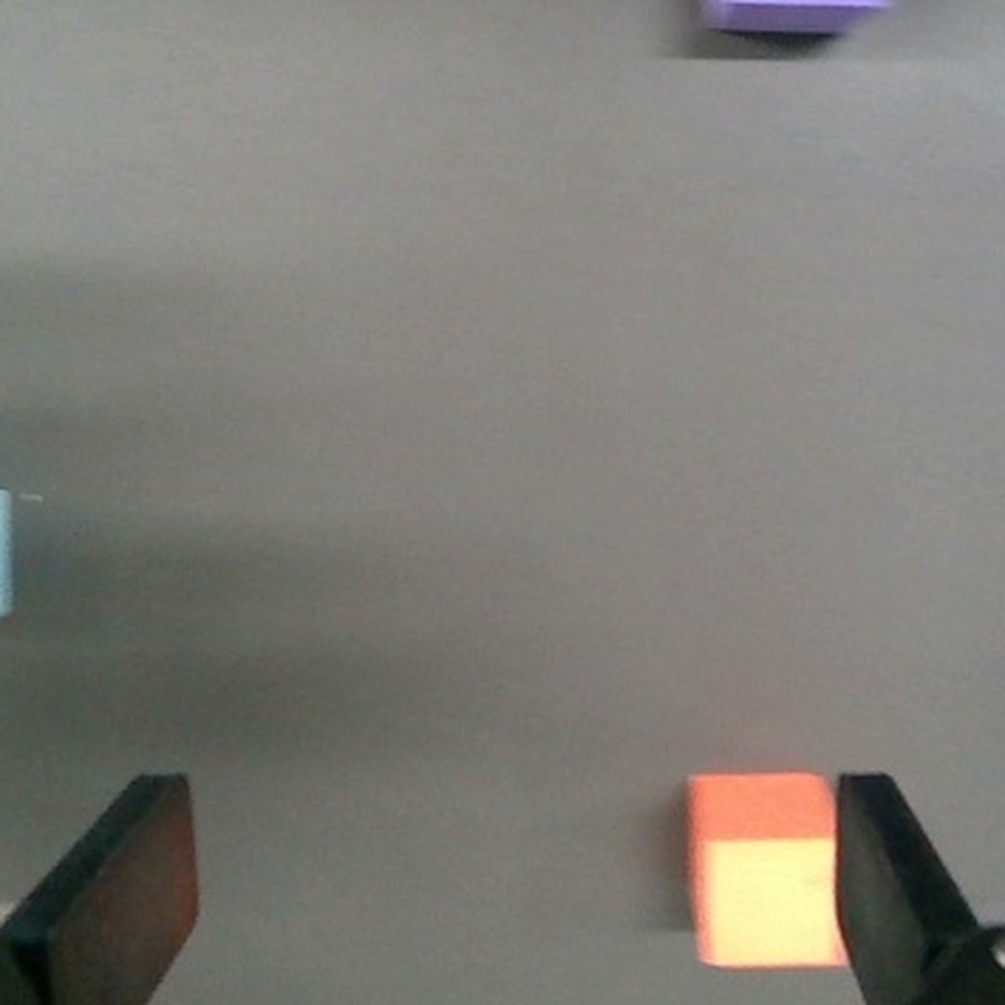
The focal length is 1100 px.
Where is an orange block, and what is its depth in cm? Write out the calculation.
Location: (762, 830)
Edge pixels: (758, 777), (771, 966)
Size in pixels = √((771 − 758)² + (966 − 777)²) = 189 px
Real size ≈ 8.4 cm
Distance from the camera = focal length × real size ÷ size in pixels = 1100 × 8.4 ÷ 189 = 48.9 cm
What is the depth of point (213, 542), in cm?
53.2
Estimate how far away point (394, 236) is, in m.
0.504
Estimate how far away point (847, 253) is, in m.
0.500
